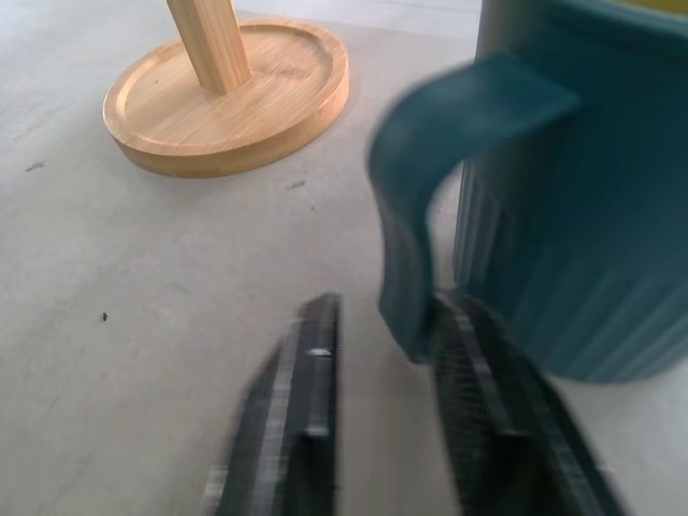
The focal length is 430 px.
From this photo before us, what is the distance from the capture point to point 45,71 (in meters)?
0.271

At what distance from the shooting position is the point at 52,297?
0.496 ft

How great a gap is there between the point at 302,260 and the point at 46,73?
0.243m

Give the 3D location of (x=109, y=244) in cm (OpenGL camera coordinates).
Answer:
(-9.0, 0.5, -16.5)

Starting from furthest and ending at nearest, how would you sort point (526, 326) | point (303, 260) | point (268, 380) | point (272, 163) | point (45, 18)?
1. point (45, 18)
2. point (272, 163)
3. point (303, 260)
4. point (526, 326)
5. point (268, 380)

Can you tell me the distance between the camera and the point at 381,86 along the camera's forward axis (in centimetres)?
21.3

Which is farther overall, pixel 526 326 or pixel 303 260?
pixel 303 260

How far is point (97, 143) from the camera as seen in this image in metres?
0.213

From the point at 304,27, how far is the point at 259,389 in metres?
0.223

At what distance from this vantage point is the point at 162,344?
0.133m

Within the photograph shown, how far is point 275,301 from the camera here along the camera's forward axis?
0.138 meters

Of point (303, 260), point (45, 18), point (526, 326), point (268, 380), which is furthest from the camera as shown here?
point (45, 18)

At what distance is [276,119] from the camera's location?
186 mm

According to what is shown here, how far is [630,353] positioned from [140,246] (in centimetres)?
15.9

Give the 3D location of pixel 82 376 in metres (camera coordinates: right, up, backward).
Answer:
(-0.079, -0.037, -0.130)

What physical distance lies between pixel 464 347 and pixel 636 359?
5.4 cm

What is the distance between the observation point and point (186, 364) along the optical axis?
0.418ft

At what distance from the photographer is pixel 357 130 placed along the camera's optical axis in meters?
0.193

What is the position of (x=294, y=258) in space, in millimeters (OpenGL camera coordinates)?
(-15, 0, -148)

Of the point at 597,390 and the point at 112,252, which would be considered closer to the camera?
the point at 597,390

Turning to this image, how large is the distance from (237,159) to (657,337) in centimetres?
15.5

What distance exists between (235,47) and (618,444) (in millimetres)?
212
